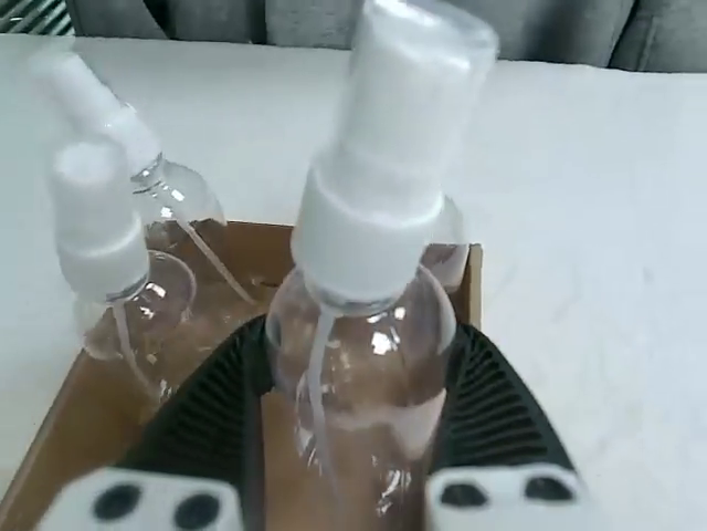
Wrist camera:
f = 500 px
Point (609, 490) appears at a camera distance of 8.5 inches.
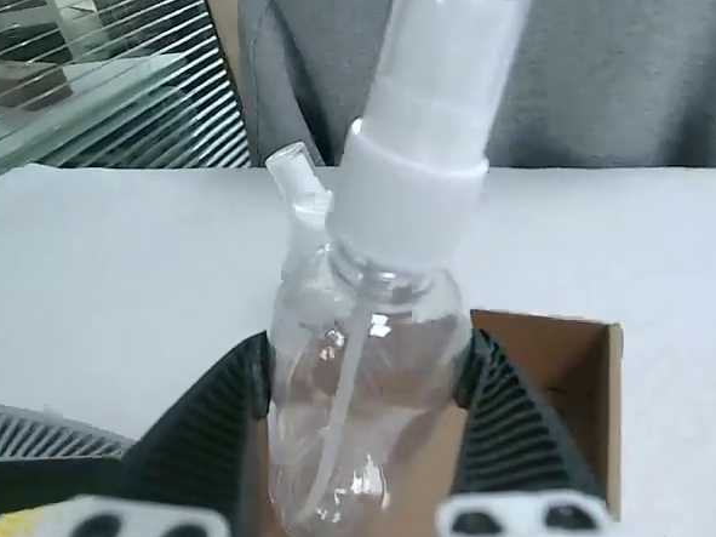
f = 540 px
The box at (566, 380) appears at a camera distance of 11.4 inches.
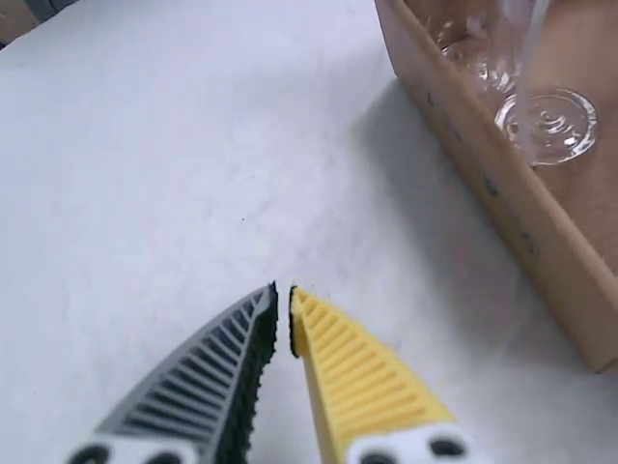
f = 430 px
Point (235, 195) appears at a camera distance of 8.6 inches.
